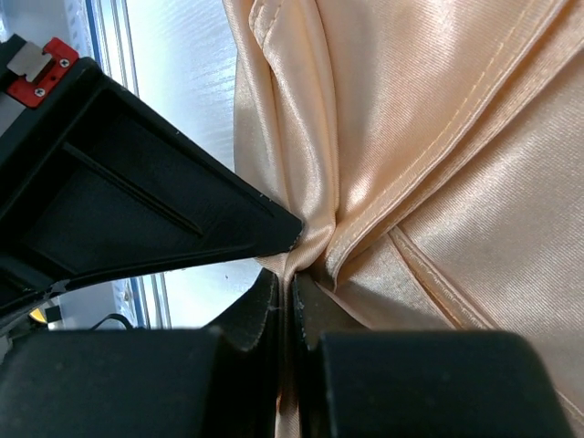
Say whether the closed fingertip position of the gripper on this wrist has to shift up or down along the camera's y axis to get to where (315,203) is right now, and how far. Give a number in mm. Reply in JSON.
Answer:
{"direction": "up", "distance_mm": 26}

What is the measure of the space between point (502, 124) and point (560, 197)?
0.022 metres

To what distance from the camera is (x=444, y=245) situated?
103 mm

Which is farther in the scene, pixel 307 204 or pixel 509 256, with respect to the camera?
pixel 307 204

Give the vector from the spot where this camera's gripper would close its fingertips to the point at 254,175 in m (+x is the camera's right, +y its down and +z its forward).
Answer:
(-0.014, -0.040, 0.004)

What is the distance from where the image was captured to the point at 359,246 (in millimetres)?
124

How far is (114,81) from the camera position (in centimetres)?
10.4

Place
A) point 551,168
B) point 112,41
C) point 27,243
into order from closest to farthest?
point 551,168 → point 27,243 → point 112,41

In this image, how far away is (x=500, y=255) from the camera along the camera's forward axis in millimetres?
93

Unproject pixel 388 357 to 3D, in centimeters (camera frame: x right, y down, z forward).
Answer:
(1.0, 1.5, 3.8)

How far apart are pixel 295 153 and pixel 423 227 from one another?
5.4 cm

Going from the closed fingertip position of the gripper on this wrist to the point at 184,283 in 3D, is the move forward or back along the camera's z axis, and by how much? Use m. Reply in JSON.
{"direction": "forward", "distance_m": 0.101}

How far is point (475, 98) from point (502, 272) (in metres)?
0.046

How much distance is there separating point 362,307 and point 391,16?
9.4cm

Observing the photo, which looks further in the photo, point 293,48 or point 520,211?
point 293,48

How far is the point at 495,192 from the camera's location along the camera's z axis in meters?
0.092

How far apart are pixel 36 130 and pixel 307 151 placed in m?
0.081

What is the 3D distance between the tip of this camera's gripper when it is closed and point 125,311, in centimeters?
26.9

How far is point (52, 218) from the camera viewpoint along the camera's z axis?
11.0 cm

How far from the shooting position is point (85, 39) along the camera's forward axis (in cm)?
30.4

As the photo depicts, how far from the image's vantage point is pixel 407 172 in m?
0.107

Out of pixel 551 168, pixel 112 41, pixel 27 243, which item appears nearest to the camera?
pixel 551 168

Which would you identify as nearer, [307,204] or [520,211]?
[520,211]

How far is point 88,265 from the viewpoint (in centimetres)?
11.2

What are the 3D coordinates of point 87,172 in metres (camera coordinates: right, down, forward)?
(-0.064, -0.015, 0.112)

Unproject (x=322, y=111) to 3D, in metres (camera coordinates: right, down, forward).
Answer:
(0.011, -0.038, 0.124)
